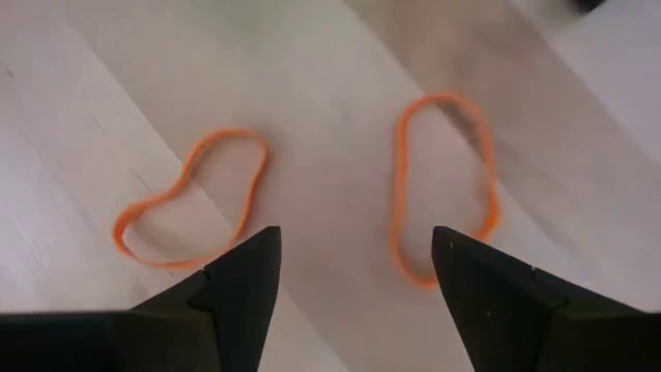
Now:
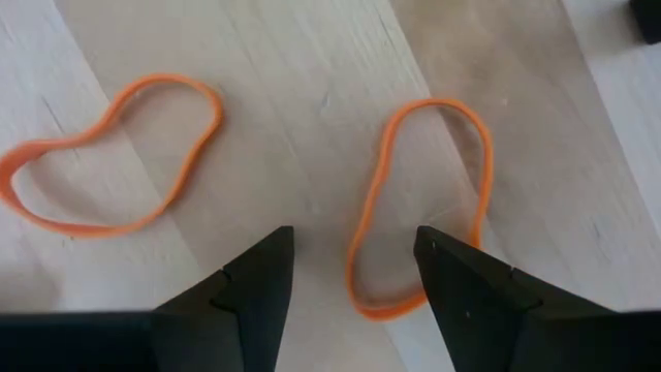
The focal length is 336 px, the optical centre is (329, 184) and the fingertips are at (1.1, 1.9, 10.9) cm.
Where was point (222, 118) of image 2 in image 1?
[268, 154]
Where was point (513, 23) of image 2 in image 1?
[473, 19]
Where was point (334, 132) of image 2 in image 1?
[355, 143]
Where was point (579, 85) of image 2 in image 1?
[544, 57]
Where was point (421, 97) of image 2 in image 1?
[417, 97]
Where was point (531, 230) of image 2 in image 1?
[543, 184]
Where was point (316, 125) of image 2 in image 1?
[341, 141]
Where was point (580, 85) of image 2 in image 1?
[545, 57]
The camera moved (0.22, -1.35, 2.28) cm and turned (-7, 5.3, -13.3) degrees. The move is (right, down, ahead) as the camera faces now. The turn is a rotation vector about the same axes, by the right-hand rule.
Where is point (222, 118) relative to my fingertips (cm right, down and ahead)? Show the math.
Same point in image 1: (268, 154)
Lens distortion: small
Without the rotation = (268, 154) rotated by (7, -5.3, 13.3) degrees = (248, 94)
Parallax in x = 248 − 222 = 26 px
Pixels from centre = 248 − 329 = -81 px
Depth = (focal length × move right − pixels from centre × move ahead) / parallax = (336 × 0.22 − (-81) × 2.28) / 26 = (73.92 − (-184.68)) / 26 = 258.6 / 26 = 9.9 cm
Right of the camera = (x − centre x) × depth / focal length = (222 − 329) × 9.9 / 336 = -3.2 cm
Down from the camera = (y − centre y) × depth / focal length = (118 − 184) × 9.9 / 336 = -1.9 cm
Offset = (right, down, depth) − fingertips = (-3.2, -1.9, 9.9) − (1.1, 1.9, 10.9) = (-4.3, -3.8, -1.0) cm
Between the fingers? no
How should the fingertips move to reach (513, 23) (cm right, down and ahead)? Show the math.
Same point in image 1: (473, 19)
Lens distortion: small
Without the rotation = (473, 19) rotated by (7, -5.3, 13.3) degrees = (485, 9)
Parallax in x = 485 − 513 = -28 px
Pixels from centre = 485 − 329 = 156 px
Depth = (focal length × move right − pixels from centre × move ahead) / parallax = (336 × 0.22 − 156 × 2.28) / (-28) = (73.92 − 355.68) / (-28) = -281.76 / (-28) = 10.1 cm
Right of the camera = (x − centre x) × depth / focal length = (513 − 329) × 10.1 / 336 = 5.5 cm
Down from the camera = (y − centre y) × depth / focal length = (23 − 184) × 10.1 / 336 = -4.8 cm
Offset = (right, down, depth) − fingertips = (5.5, -4.8, 10.1) − (1.1, 1.9, 10.9) = (4.4, -6.7, -0.8) cm
Between the fingers? no
